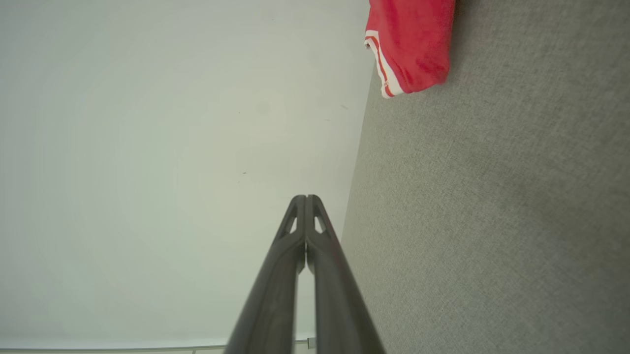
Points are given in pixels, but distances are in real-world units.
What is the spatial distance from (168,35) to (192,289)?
0.697 meters

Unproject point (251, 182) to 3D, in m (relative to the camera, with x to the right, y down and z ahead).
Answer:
(-0.149, 0.014, 0.585)

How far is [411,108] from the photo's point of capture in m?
0.228

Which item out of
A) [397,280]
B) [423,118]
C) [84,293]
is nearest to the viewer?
[423,118]

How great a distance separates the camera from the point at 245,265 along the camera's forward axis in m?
0.719

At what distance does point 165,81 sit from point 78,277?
2.152ft

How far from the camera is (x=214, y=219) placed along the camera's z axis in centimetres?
62.7

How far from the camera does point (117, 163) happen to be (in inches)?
20.75

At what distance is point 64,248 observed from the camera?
2.035ft

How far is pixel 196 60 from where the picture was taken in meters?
0.449

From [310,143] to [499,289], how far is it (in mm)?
459

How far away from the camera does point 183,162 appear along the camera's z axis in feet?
1.779

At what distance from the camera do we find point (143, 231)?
622 mm

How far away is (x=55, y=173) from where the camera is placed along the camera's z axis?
0.521 meters

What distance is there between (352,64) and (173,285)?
792mm

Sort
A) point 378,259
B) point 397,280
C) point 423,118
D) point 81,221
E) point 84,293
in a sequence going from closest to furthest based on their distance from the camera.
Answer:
point 423,118 → point 397,280 → point 378,259 → point 81,221 → point 84,293

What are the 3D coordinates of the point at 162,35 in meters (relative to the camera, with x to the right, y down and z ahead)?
(-0.269, -0.250, 0.421)

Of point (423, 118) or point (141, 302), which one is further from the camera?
point (141, 302)

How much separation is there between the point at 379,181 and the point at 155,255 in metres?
0.672

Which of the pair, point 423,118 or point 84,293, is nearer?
point 423,118

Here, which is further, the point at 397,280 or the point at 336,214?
the point at 336,214

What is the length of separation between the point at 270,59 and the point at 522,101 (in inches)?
17.21

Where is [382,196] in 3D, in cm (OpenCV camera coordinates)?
(8.0, 2.4, 28.3)
